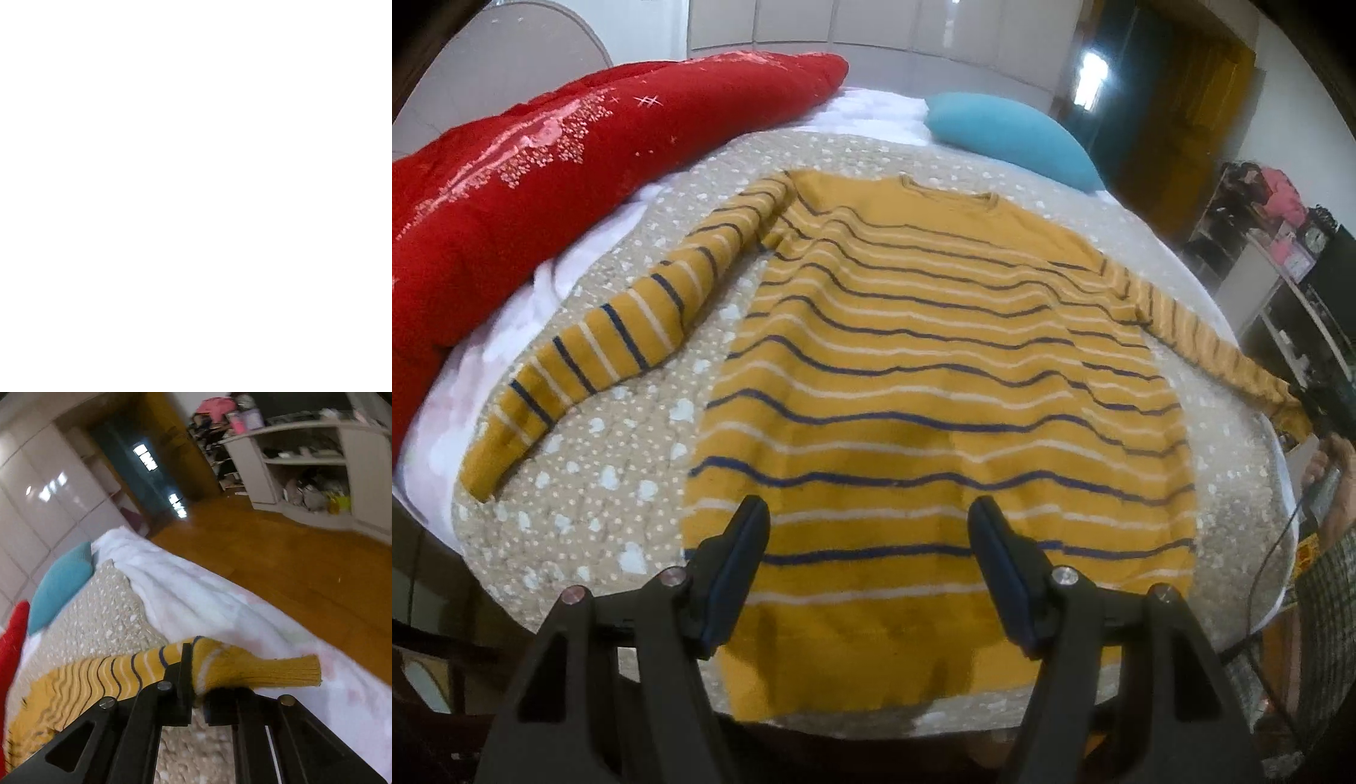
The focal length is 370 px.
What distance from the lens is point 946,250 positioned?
0.331m

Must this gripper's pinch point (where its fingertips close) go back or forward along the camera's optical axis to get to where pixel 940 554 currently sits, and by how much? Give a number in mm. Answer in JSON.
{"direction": "forward", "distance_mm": 35}

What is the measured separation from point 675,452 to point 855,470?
9.9 cm

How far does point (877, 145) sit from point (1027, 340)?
1.537 feet

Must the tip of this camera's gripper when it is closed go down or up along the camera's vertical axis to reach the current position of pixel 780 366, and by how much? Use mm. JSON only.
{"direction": "up", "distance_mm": 54}

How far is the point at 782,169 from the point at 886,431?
0.426 meters

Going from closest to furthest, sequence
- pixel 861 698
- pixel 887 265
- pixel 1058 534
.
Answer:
pixel 861 698, pixel 1058 534, pixel 887 265

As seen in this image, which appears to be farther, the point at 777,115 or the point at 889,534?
the point at 777,115

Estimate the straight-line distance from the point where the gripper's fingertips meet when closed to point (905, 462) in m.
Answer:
0.066

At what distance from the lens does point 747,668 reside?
0.123 metres

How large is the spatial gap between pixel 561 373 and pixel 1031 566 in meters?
0.258

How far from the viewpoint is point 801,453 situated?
0.189 m

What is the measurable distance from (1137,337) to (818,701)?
41.1 centimetres

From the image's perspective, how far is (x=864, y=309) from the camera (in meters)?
0.267

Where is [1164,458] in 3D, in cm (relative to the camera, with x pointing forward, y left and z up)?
(21.9, -23.1, -4.5)

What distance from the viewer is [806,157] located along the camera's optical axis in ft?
1.503

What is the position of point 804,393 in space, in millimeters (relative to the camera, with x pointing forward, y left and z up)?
(214, 38, 5)

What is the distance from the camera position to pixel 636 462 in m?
0.172

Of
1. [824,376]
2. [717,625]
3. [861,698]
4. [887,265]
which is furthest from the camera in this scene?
[887,265]

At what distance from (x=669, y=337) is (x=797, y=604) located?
0.585ft

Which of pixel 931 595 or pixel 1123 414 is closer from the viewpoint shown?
pixel 931 595

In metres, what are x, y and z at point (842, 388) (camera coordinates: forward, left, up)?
(0.223, 0.017, 0.008)

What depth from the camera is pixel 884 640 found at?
0.462 feet

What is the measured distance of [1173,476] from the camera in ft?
0.671

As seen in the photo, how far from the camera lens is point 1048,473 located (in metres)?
0.188

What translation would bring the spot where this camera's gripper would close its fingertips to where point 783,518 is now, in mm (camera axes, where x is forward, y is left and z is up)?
(35, 41, -20)

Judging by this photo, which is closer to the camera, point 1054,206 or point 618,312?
point 618,312
